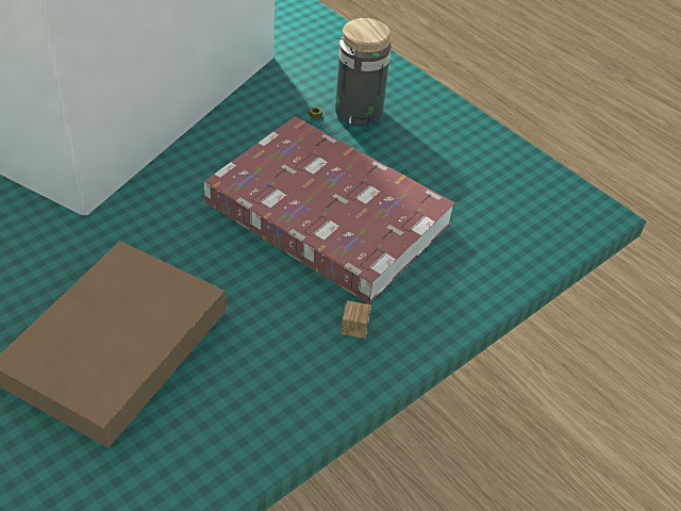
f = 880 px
The jar at (x=363, y=71): how much farther than the cube at (x=355, y=319)? Report lengths in millimetres. Roughly is fine. Write numbers in words. Two hundred one millimetres.
How far is the book at (x=330, y=207) to the cube at (x=355, y=319)? Report lengths in millimetres. Roughly is fine. Write numbers in words. One hundred sixty-six millimetres.
Which is nearer to us in this shot, the book at (x=330, y=207) or the box at (x=110, y=342)? The box.
